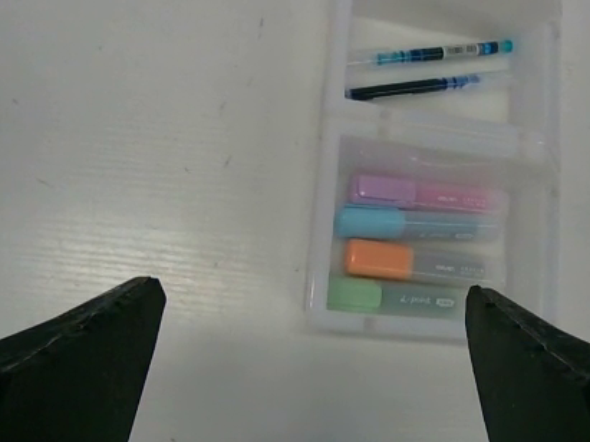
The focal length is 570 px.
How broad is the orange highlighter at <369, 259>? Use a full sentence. The estimated width of the orange highlighter at <369, 259> is 24 millimeters.
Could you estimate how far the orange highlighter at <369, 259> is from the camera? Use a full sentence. Looking through the camera, the orange highlighter at <369, 259> is about 372 millimeters away.
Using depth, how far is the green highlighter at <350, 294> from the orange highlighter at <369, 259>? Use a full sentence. The direct distance between the green highlighter at <350, 294> and the orange highlighter at <369, 259> works out to 27 millimeters.
